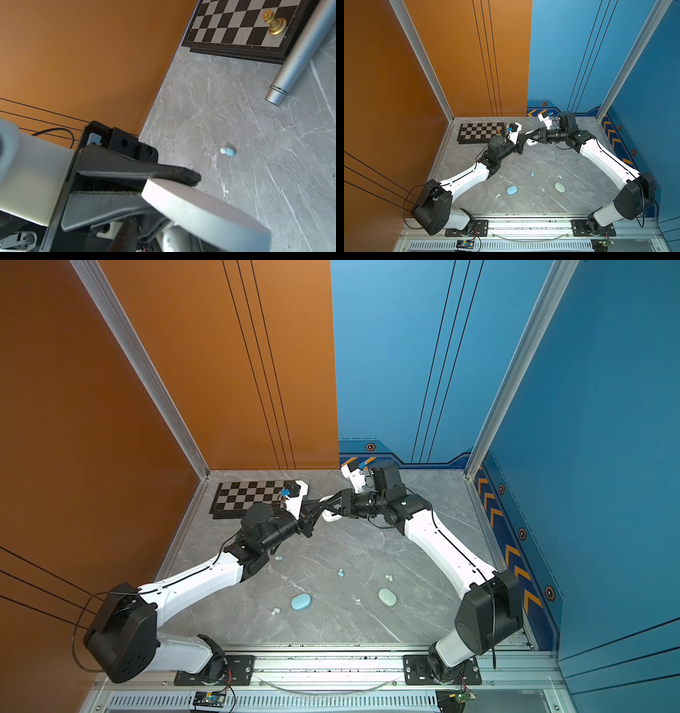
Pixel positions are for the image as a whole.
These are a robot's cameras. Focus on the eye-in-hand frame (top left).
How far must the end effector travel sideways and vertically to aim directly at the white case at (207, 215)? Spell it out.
Right: two centimetres, then up: three centimetres

